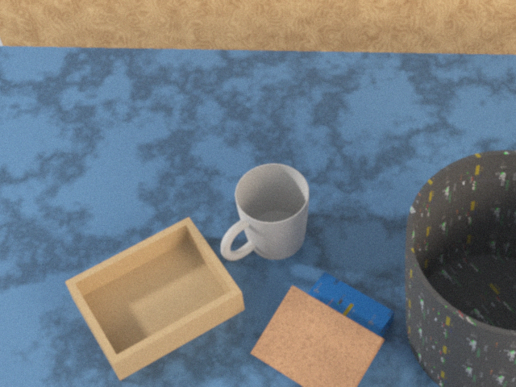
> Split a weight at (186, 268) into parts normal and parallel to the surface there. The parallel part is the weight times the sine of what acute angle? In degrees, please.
0
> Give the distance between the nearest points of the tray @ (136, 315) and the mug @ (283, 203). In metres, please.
0.006
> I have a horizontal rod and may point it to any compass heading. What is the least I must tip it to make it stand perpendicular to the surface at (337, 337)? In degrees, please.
69
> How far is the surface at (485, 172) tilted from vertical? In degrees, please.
2
